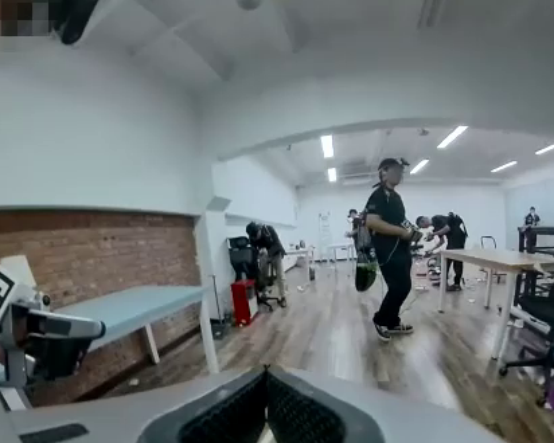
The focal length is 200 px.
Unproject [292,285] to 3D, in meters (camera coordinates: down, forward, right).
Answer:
(1.346, 4.145, 0.337)

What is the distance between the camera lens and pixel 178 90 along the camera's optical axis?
2211mm

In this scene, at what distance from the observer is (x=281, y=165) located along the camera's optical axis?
5.558 m

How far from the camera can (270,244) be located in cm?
272.4

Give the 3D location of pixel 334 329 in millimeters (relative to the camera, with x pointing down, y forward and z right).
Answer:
(1145, 1941, 634)

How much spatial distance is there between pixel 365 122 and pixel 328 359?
7.516ft

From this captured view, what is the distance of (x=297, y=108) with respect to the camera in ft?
7.193

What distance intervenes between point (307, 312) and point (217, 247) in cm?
148.2

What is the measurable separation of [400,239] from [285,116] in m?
1.733

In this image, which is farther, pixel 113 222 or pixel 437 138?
pixel 437 138

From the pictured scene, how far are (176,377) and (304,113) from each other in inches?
111.23

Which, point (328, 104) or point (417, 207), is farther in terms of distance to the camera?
point (417, 207)

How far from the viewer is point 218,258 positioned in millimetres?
2461

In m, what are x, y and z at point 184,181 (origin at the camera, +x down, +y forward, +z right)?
(-0.470, 2.182, -1.018)

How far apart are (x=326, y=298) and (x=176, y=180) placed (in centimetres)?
271.4

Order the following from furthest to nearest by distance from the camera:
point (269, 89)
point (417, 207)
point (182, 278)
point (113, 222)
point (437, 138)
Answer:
point (417, 207), point (437, 138), point (269, 89), point (182, 278), point (113, 222)

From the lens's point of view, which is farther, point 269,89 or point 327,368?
point 269,89

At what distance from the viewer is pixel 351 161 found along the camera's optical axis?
5.845 meters

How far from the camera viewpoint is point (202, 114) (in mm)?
2544

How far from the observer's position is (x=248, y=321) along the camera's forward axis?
2.230 m

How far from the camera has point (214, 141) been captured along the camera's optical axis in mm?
2469

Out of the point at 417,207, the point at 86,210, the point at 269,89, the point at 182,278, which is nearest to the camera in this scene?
the point at 86,210

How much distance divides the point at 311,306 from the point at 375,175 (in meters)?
4.575
